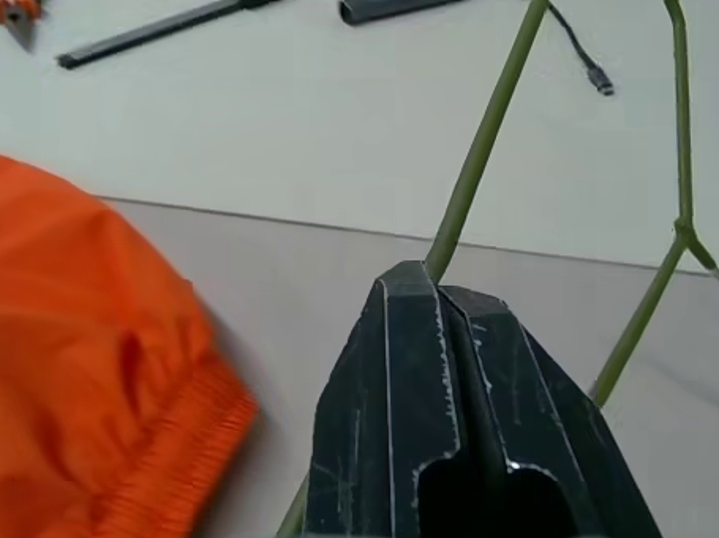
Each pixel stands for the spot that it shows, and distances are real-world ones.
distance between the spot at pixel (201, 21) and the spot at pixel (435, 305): 47.4 centimetres
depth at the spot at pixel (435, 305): 7.7 centimetres
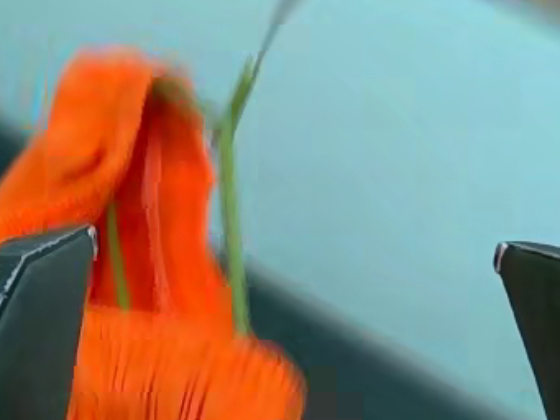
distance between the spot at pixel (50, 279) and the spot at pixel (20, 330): 1.2 centimetres
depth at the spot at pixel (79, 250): 9.6 centimetres
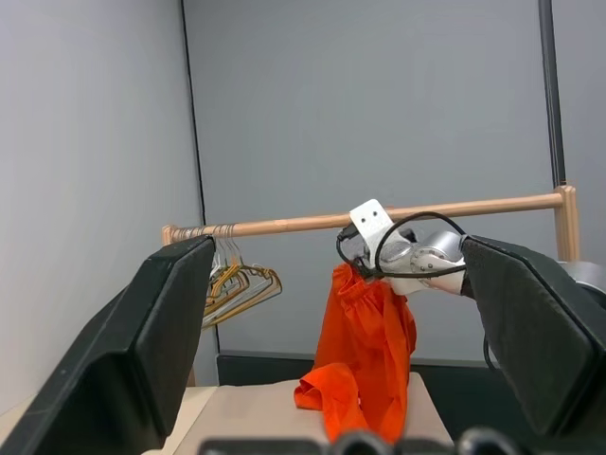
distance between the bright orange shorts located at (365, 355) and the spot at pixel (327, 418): 11.7 centimetres
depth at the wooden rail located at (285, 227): 73.8 centimetres
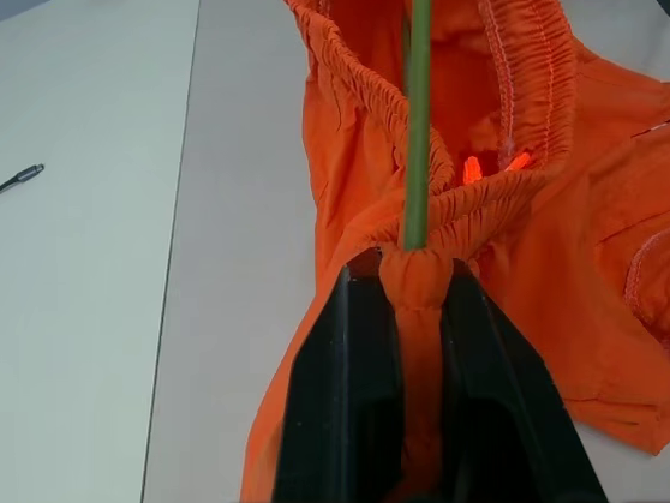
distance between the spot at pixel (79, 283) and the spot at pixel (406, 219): 37.9 centimetres
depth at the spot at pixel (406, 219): 7.9 centimetres
